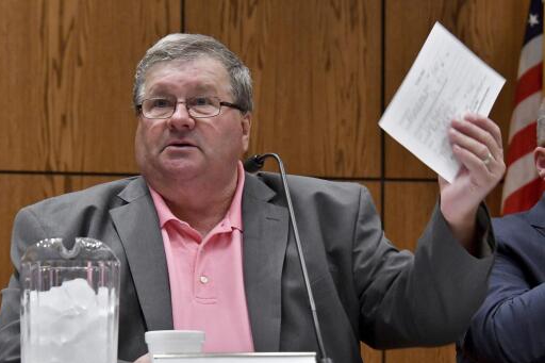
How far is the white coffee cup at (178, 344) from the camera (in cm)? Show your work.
Endpoints: (145, 342), (205, 340)
Real size ≈ 10.7 cm
Size in pixels = sqrt((205 - 145)^2 + (342 - 340)^2) = 60 px
Focal length ≈ 2260 px
Distance from the camera = focal length * real size / size in pixels = 2260 * 10.7 / 60 = 403.0 cm
